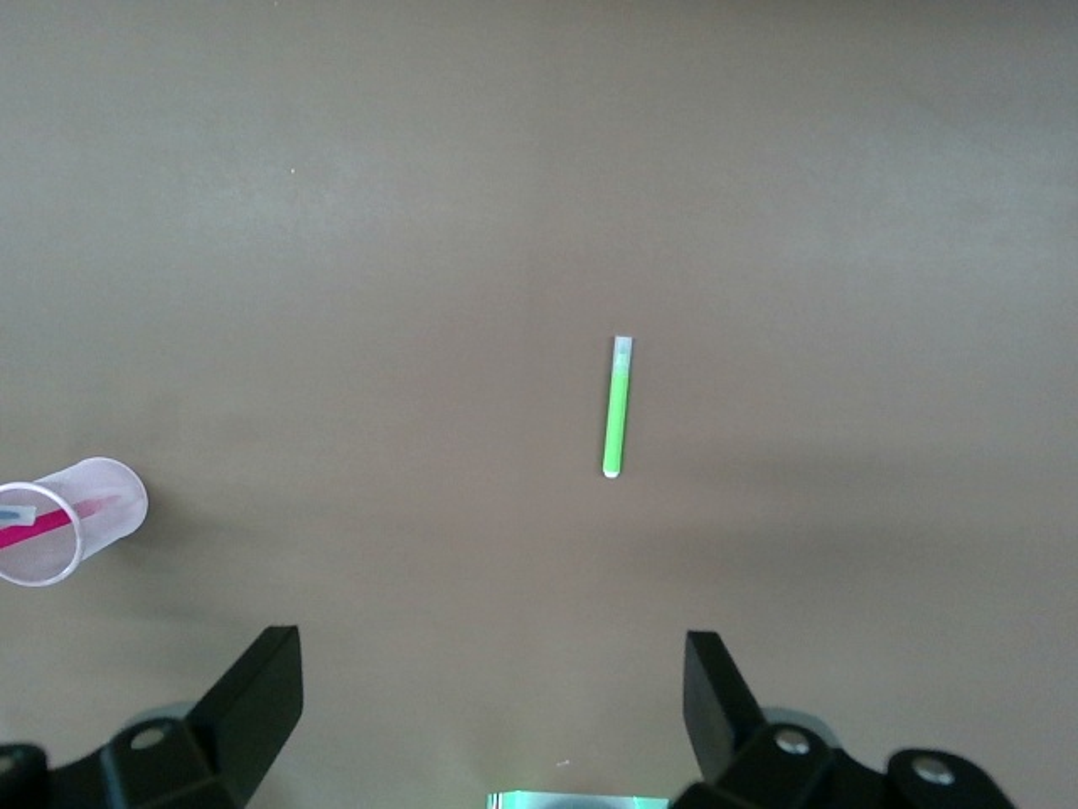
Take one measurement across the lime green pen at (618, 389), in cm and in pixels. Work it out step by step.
True span ≈ 13.0 cm
Endpoints: (610, 478), (624, 337)
Span in the image = sqrt((624 - 610)^2 + (478 - 337)^2) = 142 px
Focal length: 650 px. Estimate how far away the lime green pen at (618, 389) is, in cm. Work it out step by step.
Distance = focal length * true span / span in the image = 650 * 13.0 / 142 = 59.5 cm
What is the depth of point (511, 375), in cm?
59.8
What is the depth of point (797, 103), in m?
0.55
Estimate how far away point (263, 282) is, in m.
0.58
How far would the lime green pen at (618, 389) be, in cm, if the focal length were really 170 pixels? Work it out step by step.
Distance = focal length * true span / span in the image = 170 * 13.0 / 142 = 15.6 cm
